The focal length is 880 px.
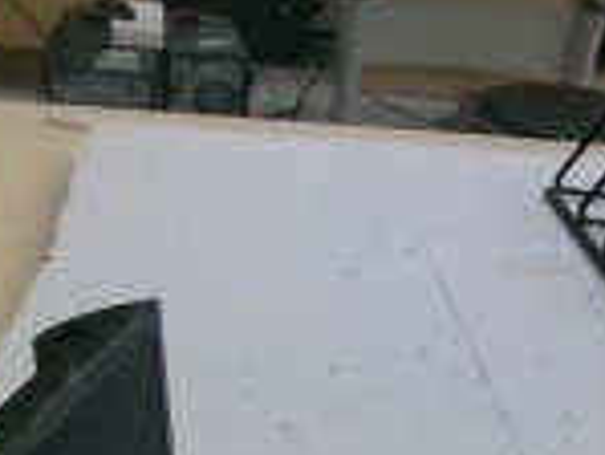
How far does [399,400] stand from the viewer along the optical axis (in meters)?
0.24

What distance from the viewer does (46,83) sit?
4.854ft

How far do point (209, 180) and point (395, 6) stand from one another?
64.14 inches

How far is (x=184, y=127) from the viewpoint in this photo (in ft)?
1.39

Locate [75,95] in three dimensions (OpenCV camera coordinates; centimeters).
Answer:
(-35.8, -20.7, 149.4)

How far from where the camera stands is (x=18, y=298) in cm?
31.6

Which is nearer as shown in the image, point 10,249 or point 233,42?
point 10,249

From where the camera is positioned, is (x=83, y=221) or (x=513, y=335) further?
(x=83, y=221)

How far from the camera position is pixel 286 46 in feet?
9.59

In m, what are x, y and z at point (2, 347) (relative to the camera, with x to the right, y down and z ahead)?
(-0.085, 0.035, 0.261)

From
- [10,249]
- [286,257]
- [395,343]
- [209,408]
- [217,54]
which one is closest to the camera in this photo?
[209,408]

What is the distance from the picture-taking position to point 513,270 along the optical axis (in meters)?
0.32

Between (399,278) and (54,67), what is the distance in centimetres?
128.3

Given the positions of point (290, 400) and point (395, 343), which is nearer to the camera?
point (290, 400)

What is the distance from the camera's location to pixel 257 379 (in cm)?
24.8

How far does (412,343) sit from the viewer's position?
0.27 meters

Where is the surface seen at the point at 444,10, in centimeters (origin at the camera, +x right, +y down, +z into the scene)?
(31.5, -47.2, 195.4)

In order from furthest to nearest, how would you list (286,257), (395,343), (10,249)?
(10,249)
(286,257)
(395,343)

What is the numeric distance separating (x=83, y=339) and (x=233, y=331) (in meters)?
0.18

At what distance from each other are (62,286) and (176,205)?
71 mm

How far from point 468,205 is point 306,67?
103.52 inches

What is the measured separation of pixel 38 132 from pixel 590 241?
0.891 ft

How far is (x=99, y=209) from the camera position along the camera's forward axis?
342 millimetres
